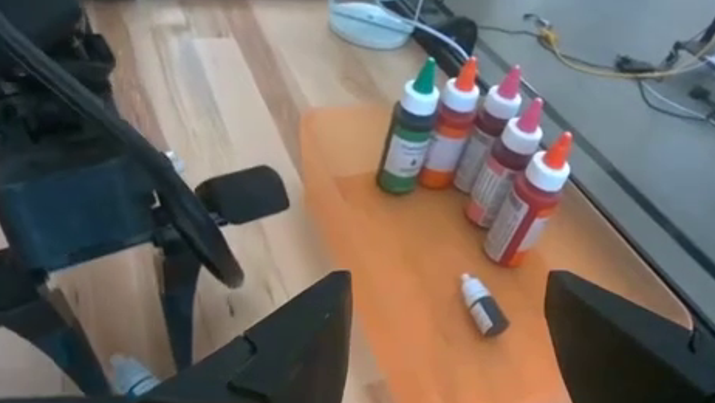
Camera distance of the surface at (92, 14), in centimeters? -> 55.1 cm
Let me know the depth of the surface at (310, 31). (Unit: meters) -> 0.608 m
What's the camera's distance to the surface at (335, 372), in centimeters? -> 8.9 cm
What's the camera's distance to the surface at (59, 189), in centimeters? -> 19.1 cm
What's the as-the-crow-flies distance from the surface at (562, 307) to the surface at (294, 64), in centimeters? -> 49.8 cm
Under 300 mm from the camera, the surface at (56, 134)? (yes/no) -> Yes
